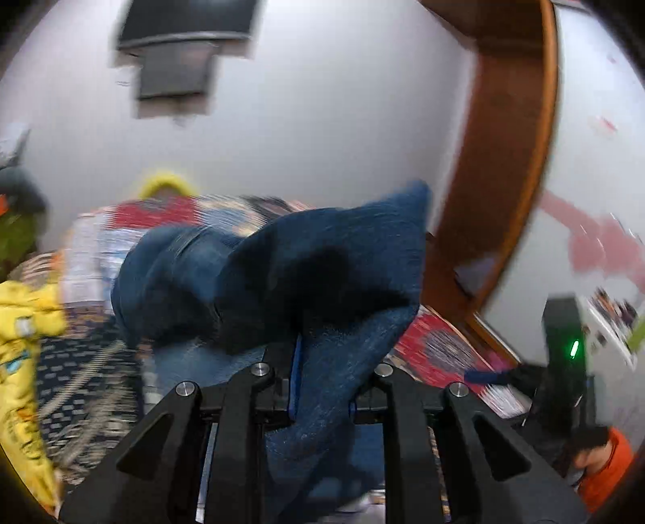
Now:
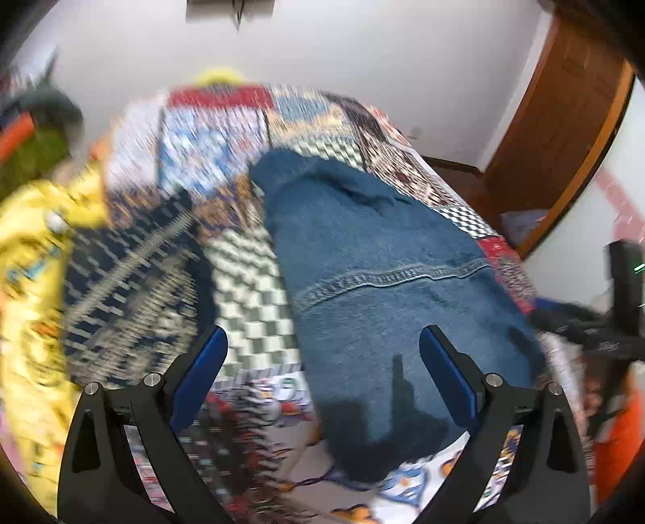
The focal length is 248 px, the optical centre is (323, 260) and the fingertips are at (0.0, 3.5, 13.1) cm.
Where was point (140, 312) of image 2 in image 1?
[95, 415]
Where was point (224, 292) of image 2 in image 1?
[152, 404]
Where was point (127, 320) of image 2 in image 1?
[85, 420]
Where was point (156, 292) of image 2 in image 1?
[106, 400]
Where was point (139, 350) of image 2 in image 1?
[96, 443]
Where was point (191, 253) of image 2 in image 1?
[130, 369]
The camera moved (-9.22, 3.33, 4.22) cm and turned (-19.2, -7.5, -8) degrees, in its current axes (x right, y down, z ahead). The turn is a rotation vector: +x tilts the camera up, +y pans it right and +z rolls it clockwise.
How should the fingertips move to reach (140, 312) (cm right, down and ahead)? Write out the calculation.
Match in image 1: (95, 415)
Lens distortion: too large to triangulate
Depth: about 20.9 cm
Right of the camera: about -19.6 cm
Down from the camera: about 5.7 cm
Offset = (right, down, depth) - fingertips = (-19.6, 5.7, 20.9) - (0.0, 3.5, 13.1) = (-19.6, 2.2, 7.8) cm
Between the fingers? no
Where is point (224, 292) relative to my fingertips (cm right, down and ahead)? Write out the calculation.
Match in image 1: (152, 404)
Lens distortion: too large to triangulate
Depth: about 23.2 cm
Right of the camera: about -9.8 cm
Down from the camera: about 3.3 cm
Offset = (right, down, depth) - fingertips = (-9.8, 3.3, 23.2) - (0.0, 3.5, 13.1) = (-9.8, -0.2, 10.1) cm
Between the fingers? no
